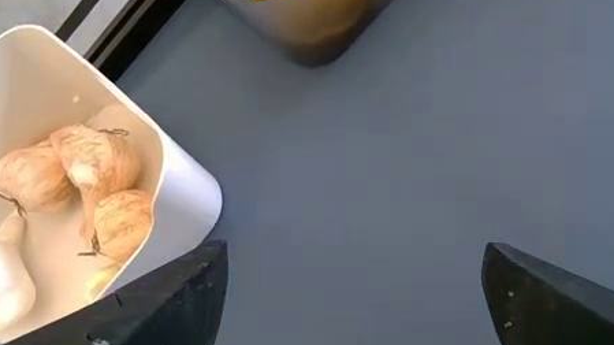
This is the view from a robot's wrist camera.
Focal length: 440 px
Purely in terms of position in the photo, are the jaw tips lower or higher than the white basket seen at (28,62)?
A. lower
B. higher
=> A
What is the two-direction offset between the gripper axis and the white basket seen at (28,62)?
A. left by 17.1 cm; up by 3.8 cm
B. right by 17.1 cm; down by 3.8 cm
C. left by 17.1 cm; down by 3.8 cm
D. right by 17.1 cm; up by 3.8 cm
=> A
